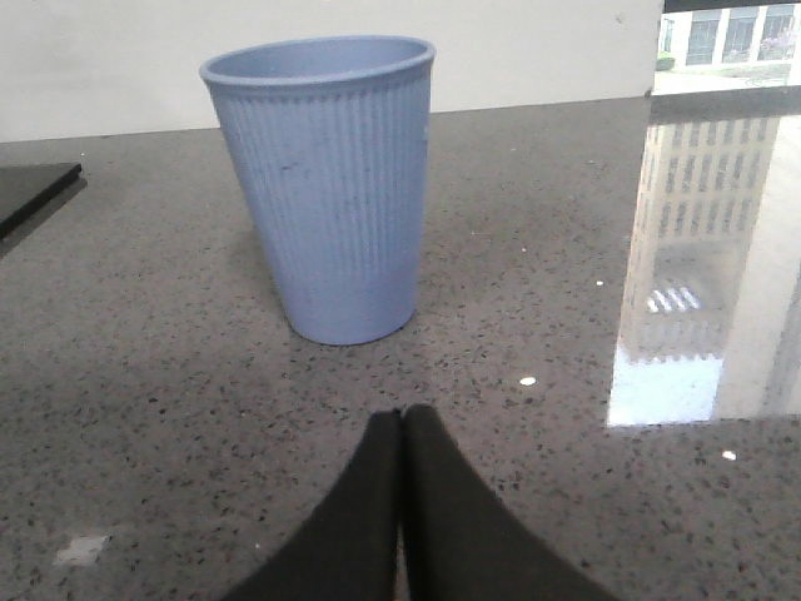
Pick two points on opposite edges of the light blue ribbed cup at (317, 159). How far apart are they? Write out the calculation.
True span ≈ 12.1 cm
Edge pixels: (317, 39), (317, 342)
Span in pixels = 342 - 39 = 303 px
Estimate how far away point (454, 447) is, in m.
0.10
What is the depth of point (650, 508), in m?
0.17
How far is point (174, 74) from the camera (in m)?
0.53
